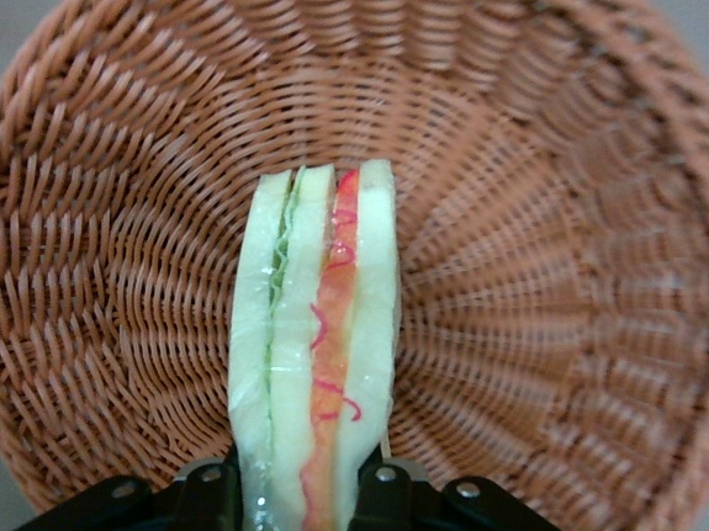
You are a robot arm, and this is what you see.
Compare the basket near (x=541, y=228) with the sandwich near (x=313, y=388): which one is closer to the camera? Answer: the sandwich
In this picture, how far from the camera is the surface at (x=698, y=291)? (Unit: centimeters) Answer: 16.6 centimeters
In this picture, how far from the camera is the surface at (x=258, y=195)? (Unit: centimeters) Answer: 16.2 centimeters
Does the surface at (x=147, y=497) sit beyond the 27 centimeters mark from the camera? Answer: nope
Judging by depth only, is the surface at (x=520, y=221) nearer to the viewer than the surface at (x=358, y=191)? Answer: nope
